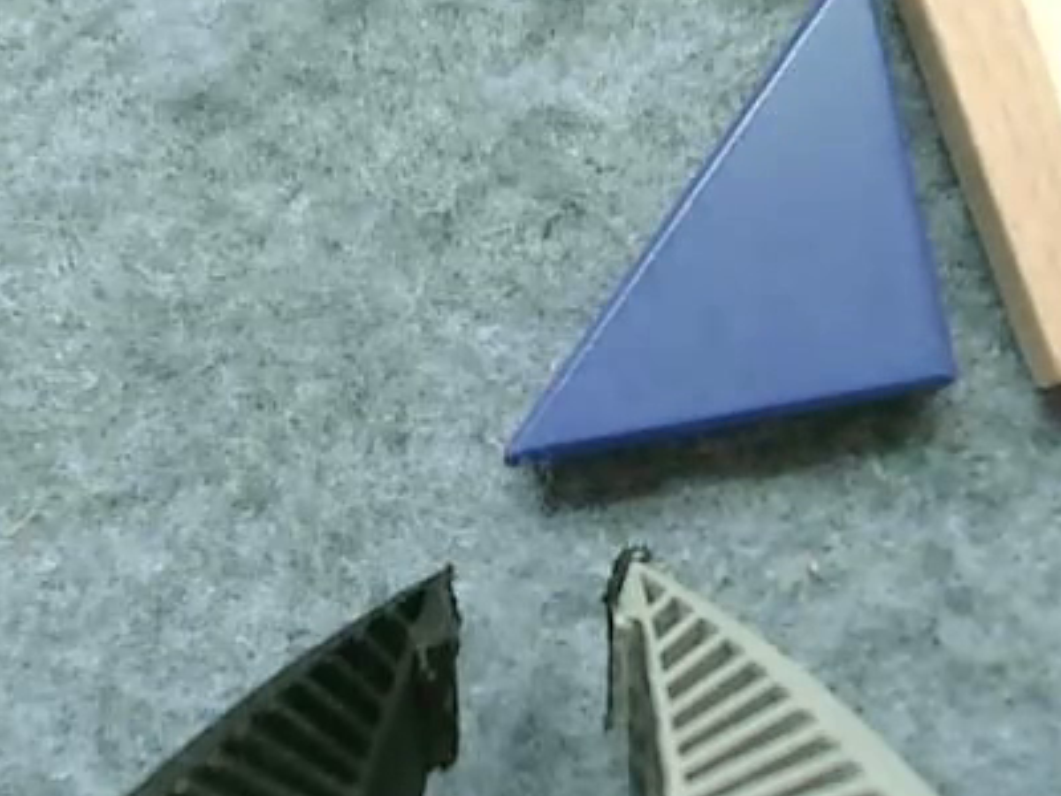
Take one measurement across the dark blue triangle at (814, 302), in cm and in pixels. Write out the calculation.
True span ≈ 3.3 cm
Opposite edges: (676, 205), (934, 386)
Span in the image = sqrt((934 - 676)^2 + (386 - 205)^2) = 315 px
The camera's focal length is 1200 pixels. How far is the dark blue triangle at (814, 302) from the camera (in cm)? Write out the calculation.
Depth = focal length * true span / span in the image = 1200 * 3.3 / 315 = 12.6 cm
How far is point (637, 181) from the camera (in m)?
0.138
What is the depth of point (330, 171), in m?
0.143
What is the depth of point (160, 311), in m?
0.145
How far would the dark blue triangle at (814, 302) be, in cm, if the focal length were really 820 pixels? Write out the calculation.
Depth = focal length * true span / span in the image = 820 * 3.3 / 315 = 8.6 cm
